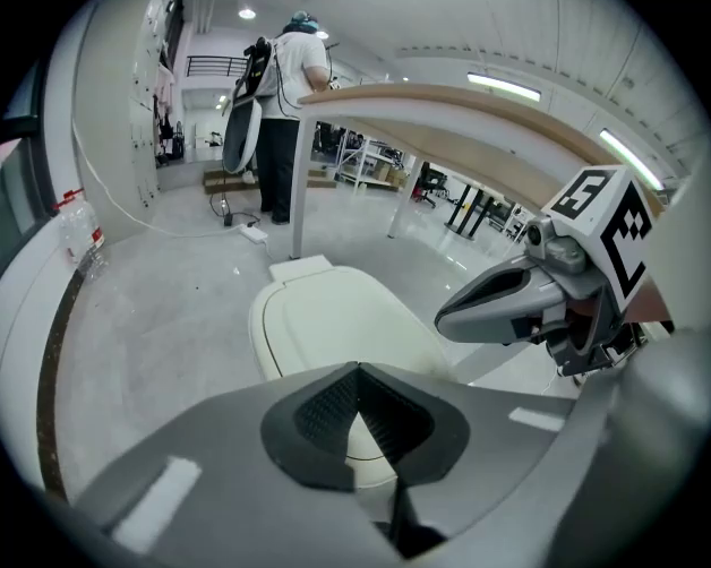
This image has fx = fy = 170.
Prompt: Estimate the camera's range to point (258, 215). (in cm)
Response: 120.9 cm

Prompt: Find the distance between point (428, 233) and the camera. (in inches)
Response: 74.1 in

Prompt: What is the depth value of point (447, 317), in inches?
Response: 5.2 in

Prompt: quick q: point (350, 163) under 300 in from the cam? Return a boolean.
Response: true

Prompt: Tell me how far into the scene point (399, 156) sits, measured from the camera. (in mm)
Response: 3013 mm

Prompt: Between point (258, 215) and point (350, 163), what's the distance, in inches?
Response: 108.8 in

